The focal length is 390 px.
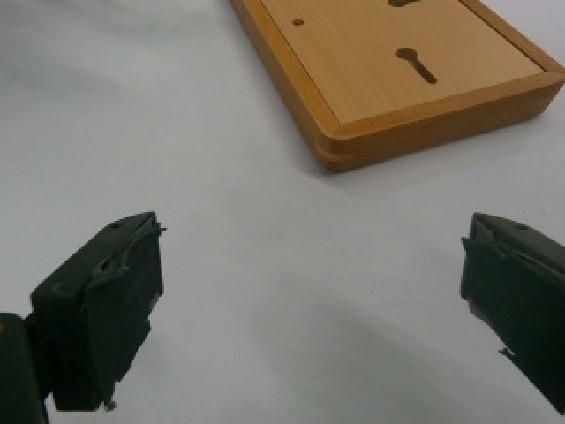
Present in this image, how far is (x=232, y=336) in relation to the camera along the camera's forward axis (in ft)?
0.431

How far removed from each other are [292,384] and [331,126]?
3.83 inches

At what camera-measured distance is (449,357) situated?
5.04 inches

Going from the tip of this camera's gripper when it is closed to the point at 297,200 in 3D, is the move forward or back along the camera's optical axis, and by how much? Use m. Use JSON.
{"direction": "forward", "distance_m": 0.051}

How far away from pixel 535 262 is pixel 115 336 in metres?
0.080

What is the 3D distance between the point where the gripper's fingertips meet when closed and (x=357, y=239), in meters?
0.046

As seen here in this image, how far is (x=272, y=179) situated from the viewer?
0.554 feet

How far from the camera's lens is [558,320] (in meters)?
0.066

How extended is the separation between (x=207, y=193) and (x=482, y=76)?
0.133 metres

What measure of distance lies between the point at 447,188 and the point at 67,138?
177 mm

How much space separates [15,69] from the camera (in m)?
0.211

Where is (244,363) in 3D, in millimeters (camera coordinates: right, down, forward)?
(-13, 50, 127)

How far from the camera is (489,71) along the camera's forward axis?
174mm

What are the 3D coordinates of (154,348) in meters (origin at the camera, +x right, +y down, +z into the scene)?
(-0.043, 0.046, 0.129)

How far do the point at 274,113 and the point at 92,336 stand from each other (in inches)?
5.85

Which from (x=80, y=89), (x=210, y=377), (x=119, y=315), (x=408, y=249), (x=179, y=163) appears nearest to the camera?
(x=119, y=315)

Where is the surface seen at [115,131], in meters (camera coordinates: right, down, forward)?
(-0.081, -0.039, 0.185)

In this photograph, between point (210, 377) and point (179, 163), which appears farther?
point (179, 163)

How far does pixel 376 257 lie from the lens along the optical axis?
5.85 inches

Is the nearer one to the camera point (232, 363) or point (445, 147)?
point (232, 363)

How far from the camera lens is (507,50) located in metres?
0.183

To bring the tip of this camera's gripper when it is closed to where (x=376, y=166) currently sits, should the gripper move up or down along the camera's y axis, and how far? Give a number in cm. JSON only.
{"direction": "up", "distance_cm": 2.7}

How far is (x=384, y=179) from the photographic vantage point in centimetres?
16.9

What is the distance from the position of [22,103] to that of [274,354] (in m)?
0.181

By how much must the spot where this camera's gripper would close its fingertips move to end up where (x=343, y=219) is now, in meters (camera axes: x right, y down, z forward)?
(0.017, -0.003, 0.045)

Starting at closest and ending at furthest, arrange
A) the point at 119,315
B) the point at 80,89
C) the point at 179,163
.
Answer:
the point at 119,315, the point at 179,163, the point at 80,89

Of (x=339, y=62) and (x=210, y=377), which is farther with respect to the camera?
(x=339, y=62)
